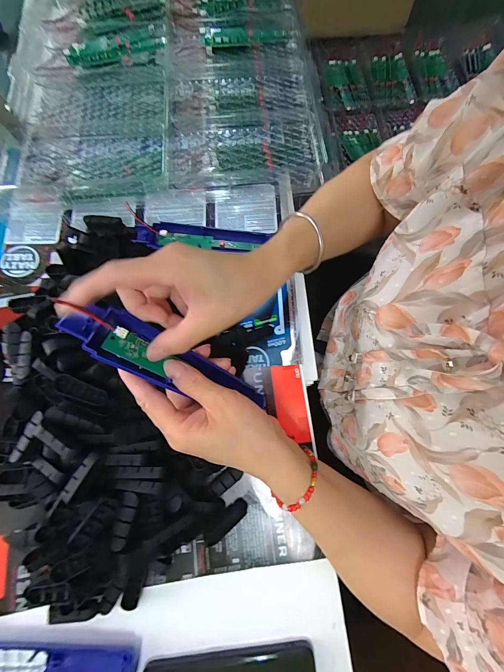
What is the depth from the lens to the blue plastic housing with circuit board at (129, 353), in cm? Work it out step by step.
Edge pixels: (52, 299), (263, 395)
Real span parallel to the image plane ≈ 19.3 cm
Span in pixels = sqrt((263 - 52)^2 + (395 - 299)^2) = 232 px
Focal length ≈ 290 px
Depth = focal length * real span / span in pixels = 290 * 19.3 / 232 = 24.1 cm
